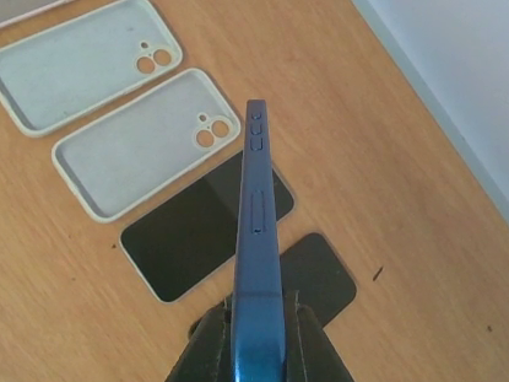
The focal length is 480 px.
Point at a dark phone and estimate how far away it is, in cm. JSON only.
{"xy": [185, 238], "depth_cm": 39.0}
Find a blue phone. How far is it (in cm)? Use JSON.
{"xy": [259, 345], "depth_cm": 7.6}
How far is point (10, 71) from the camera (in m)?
0.38
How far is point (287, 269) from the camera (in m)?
0.41
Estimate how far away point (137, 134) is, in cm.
40.1
